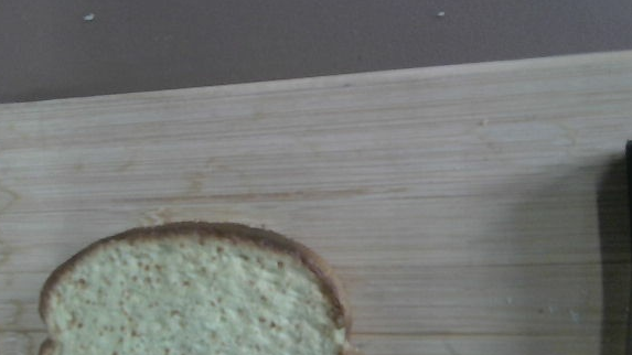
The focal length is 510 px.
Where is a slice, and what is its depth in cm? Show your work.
Pixel: (183, 324)
Edge pixels: (47, 326), (349, 326)
Apparent size = 349 − 47 = 302 px
Real size ≈ 10.1 cm
Distance from the camera = focal length × real size / apparent size = 510 × 10.1 / 302 = 17.1 cm
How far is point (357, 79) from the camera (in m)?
0.173
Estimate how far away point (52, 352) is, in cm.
17.3
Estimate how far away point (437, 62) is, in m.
0.181
